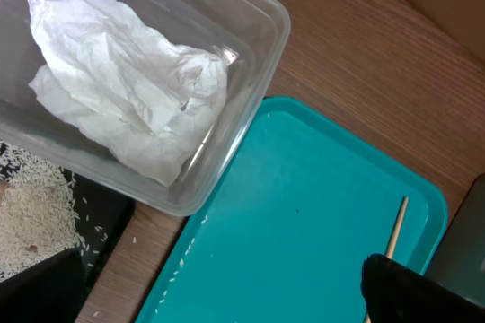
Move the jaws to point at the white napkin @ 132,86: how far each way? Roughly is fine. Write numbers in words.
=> left: three inches, then up: one inch
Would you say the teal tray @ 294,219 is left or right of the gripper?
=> right
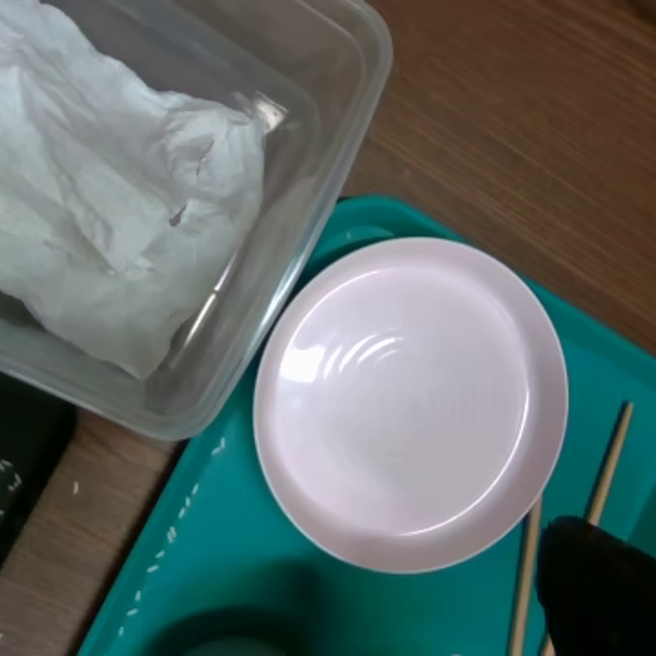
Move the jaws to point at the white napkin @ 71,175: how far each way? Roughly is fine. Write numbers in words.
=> left: three inches, then up: one inch
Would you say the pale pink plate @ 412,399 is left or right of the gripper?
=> right
